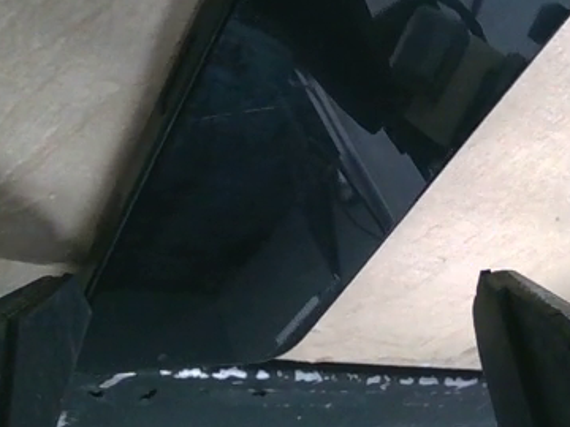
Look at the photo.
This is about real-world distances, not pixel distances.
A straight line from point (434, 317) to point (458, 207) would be 3 inches long.
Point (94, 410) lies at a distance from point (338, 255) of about 4 inches.
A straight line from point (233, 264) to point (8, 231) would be 2 inches long.
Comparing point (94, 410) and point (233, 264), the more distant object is point (94, 410).
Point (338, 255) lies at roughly 7 inches from the camera.
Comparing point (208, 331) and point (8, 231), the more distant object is point (208, 331).
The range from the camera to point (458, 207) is 8 inches.
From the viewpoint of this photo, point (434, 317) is 10 inches away.
